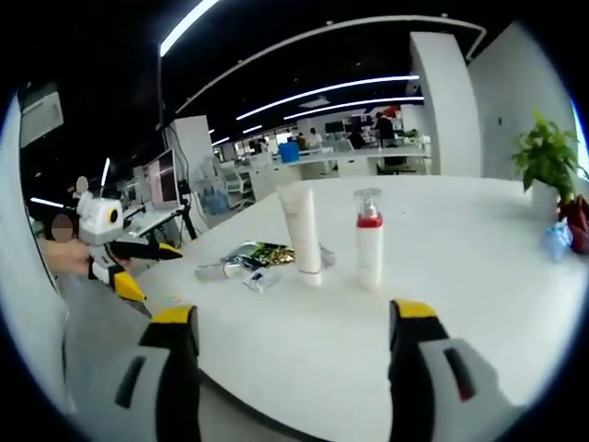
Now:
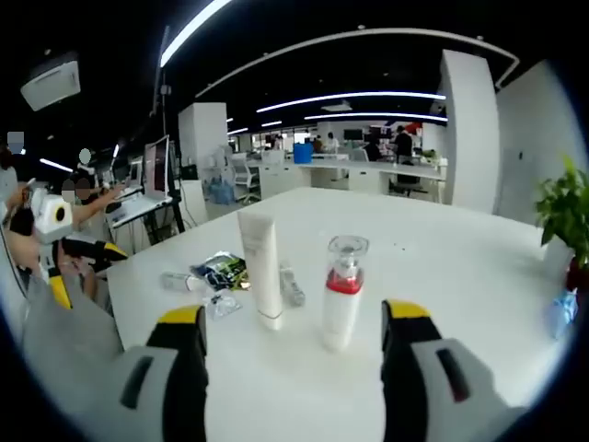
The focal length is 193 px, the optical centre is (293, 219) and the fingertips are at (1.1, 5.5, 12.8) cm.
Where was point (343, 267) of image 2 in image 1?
[367, 208]
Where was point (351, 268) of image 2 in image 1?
[372, 208]
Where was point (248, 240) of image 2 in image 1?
[290, 207]
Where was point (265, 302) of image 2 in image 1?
[306, 260]
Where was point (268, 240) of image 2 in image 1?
[306, 206]
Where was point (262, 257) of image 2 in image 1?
[302, 221]
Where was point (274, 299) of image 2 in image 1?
[314, 257]
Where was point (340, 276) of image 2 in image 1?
[366, 217]
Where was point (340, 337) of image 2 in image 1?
[373, 272]
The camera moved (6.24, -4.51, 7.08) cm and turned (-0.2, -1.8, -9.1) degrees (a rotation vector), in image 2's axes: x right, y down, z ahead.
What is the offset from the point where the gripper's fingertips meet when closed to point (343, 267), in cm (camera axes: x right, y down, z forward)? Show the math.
Same point in image 1: (367, 208)
Lens distortion: small
Corrected for the turn = (367, 208) rotated by (0.2, 1.8, 9.1) degrees = (375, 220)
Shift in y = 220 - 267 = -47 px
Pixels from centre = 220 - 219 = 1 px
Depth = (focal length * move down - pixels from centre * move ahead) / shift = (193 * (-4.51) - 1 * 7.08) / (-47) = (-870.43 - 7.08) / (-47) = -877.51 / (-47) = 18.7 cm
Right of the camera: about 5.1 cm
Down from the camera: about 4.8 cm
Offset = (right, down, depth) - fingertips = (5.1, 4.8, 18.7) - (1.1, 5.5, 12.8) = (4.0, -0.7, 5.9) cm
Would the fingertips close on that exact spot? no
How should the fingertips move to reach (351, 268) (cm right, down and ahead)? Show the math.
Same point in image 1: (372, 208)
Lens distortion: small
Corrected for the turn = (372, 208) rotated by (0.2, 1.8, 9.1) degrees = (380, 220)
Shift in y = 220 - 268 = -48 px
Pixels from centre = 220 - 219 = 1 px
Depth = (focal length * move down - pixels from centre * move ahead) / shift = (193 * (-4.51) - 1 * 7.08) / (-48) = (-870.43 - 7.08) / (-48) = -877.51 / (-48) = 18.3 cm
Right of the camera: about 5.8 cm
Down from the camera: about 4.9 cm
Offset = (right, down, depth) - fingertips = (5.8, 4.9, 18.3) - (1.1, 5.5, 12.8) = (4.7, -0.6, 5.5) cm
Would the fingertips close on that exact spot? no
